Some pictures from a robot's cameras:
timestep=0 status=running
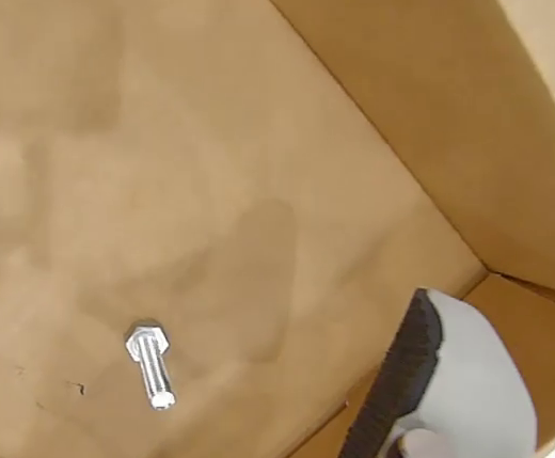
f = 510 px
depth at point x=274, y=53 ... 0.164 m.
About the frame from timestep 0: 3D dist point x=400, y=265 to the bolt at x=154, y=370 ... 0.097 m.
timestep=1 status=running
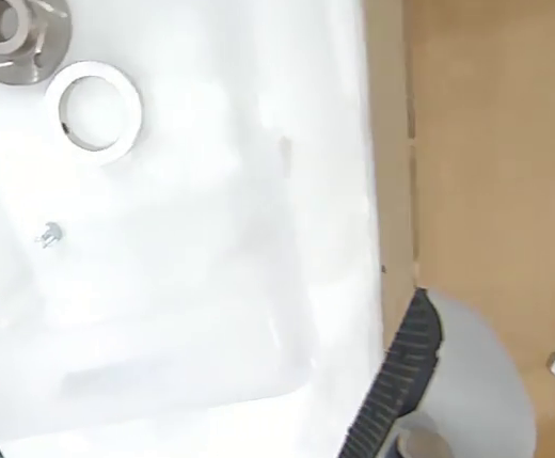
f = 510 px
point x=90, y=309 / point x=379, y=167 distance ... 0.183 m.
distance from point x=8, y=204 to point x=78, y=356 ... 0.104 m.
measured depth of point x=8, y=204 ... 0.277 m.
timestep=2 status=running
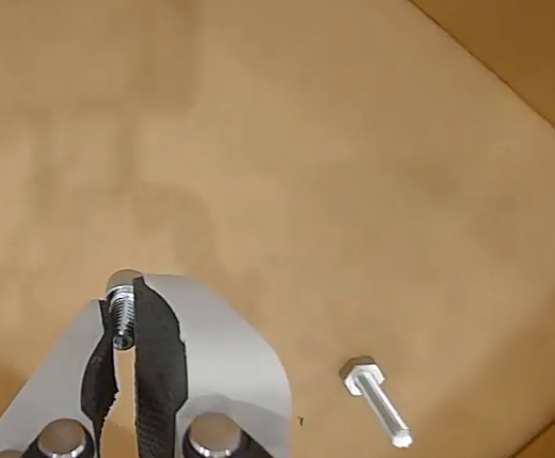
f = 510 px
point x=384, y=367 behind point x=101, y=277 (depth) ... 0.030 m.
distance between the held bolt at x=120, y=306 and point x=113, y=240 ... 0.058 m.
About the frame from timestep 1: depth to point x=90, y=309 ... 0.298 m.
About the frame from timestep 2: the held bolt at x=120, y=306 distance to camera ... 0.119 m.
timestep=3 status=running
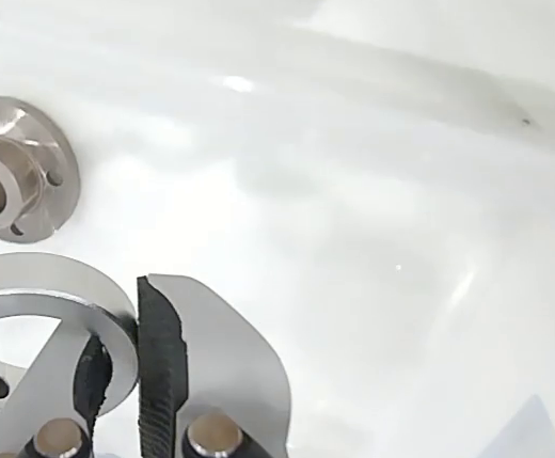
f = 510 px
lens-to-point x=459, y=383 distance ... 0.222 m.
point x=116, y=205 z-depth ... 0.197 m.
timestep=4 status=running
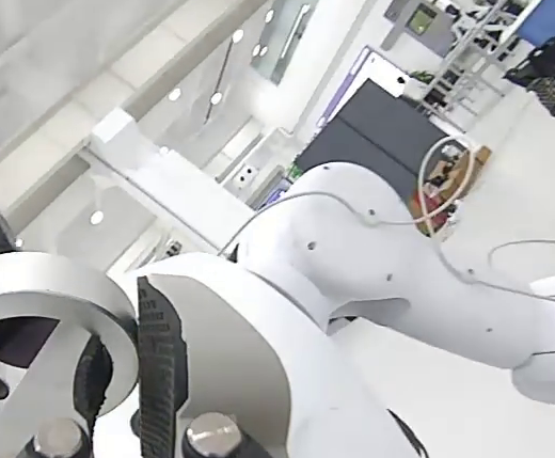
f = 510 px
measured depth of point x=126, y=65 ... 5.543 m.
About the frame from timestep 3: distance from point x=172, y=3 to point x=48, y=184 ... 0.074 m.
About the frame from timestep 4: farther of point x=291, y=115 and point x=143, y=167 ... Point x=291, y=115.
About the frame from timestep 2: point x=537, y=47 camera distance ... 0.151 m.
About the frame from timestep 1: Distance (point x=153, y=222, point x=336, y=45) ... 0.130 m.
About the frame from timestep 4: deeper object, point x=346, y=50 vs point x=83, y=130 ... Point x=346, y=50.
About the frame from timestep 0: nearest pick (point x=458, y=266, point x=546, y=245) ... Point x=546, y=245.
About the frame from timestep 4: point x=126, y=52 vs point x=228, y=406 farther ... Point x=126, y=52.
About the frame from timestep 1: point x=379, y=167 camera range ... 0.280 m.
